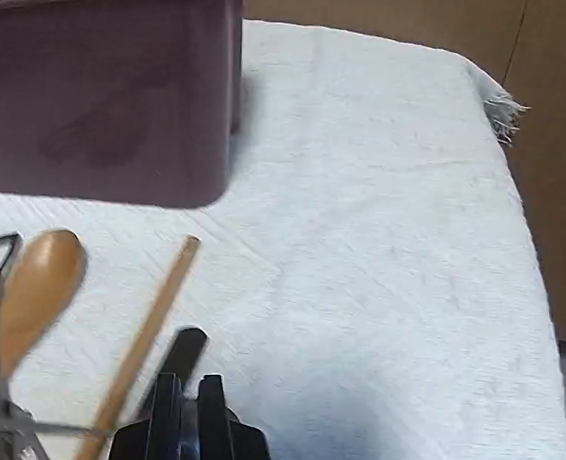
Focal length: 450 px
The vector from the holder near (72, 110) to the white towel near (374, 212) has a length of 14.1 cm.
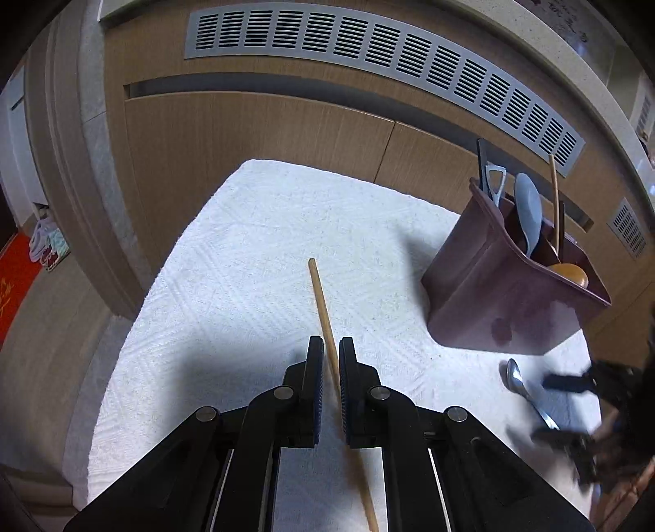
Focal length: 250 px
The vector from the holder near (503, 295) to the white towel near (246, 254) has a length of 19.0 cm.
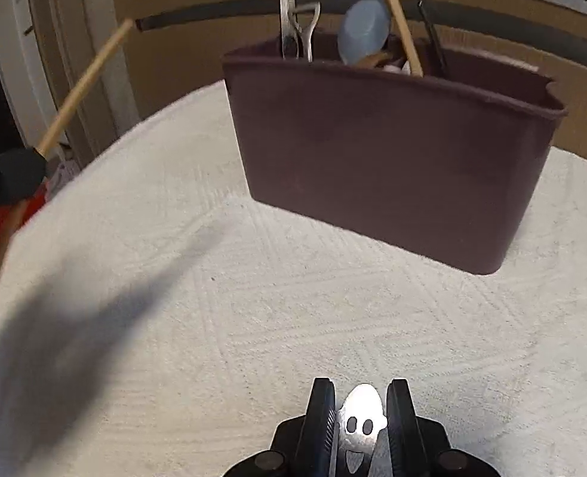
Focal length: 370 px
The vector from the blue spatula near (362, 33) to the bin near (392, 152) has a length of 9.4 cm.
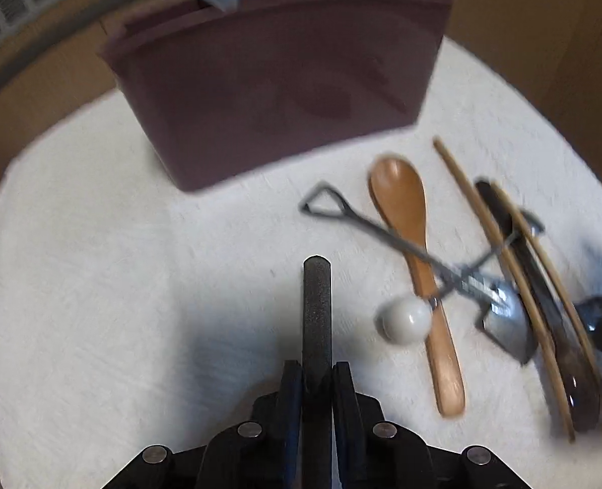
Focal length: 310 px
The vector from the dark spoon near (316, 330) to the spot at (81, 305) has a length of 14.0 cm.
